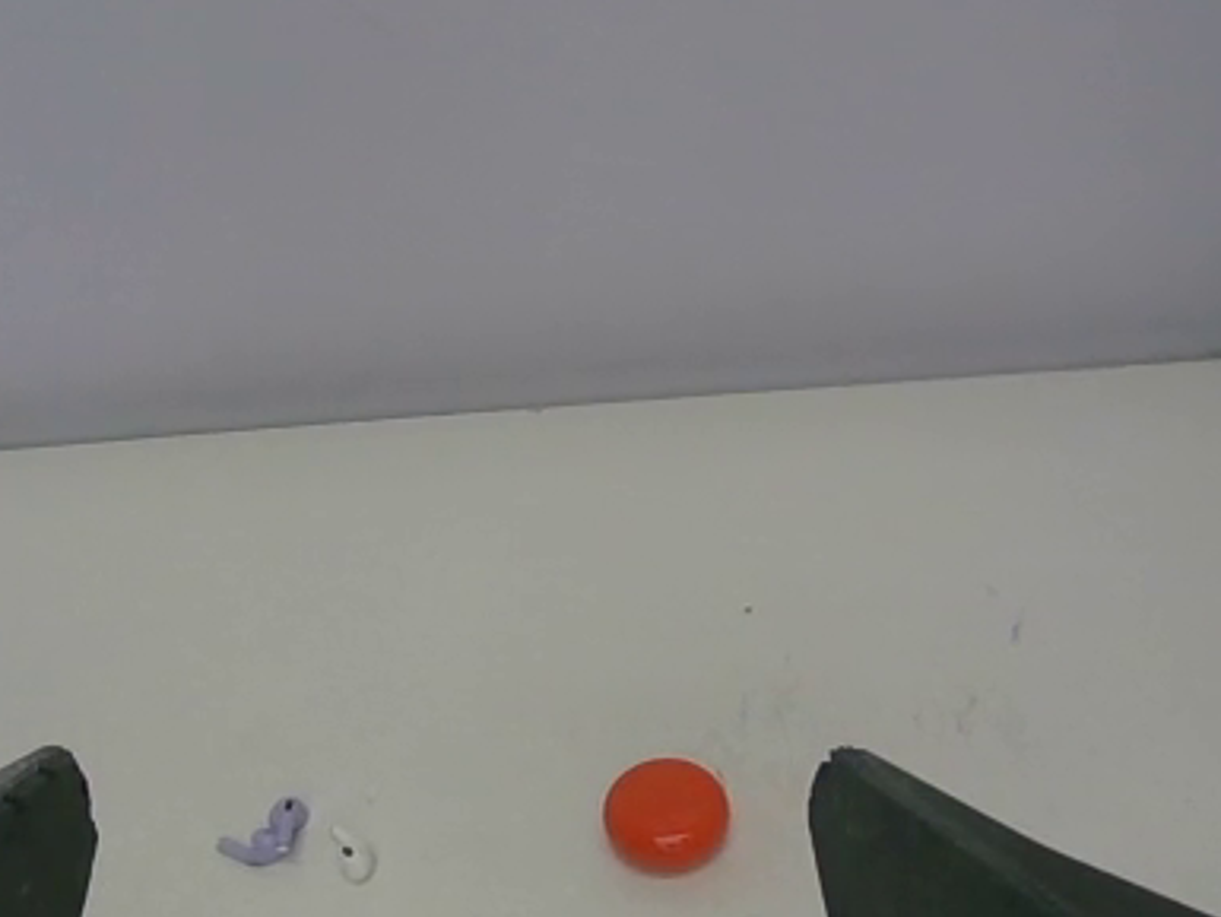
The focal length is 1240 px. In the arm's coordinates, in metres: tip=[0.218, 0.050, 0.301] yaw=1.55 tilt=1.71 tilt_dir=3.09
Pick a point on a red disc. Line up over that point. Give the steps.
Red disc: at (667, 807)
Going straight down, the gripper lands: below the picture
Offset right in the picture ≈ 0.029 m
Offset up in the picture ≈ 0.210 m
Picture right, in the arm's axes = (cos(yaw), sin(yaw)) = (cos(1.55), sin(1.55)) = (0.021, 1.000)
Picture up, in the arm's axes = (-sin(yaw), cos(yaw)) = (-1.000, 0.021)
Move = offset right · picture right + offset up · picture up = 0.029 · (0.021, 1.000) + 0.210 · (-1.000, 0.021) = (-0.209, 0.033) m
Goal = tip + move = (0.218, 0.050) + (-0.209, 0.033) = (0.009, 0.083) m
Length of the move = √((-0.209)² + 0.033²) = 0.212 m
Lined up before the move (within 0.02 m)? 0.212 ≥ 0.02, so no
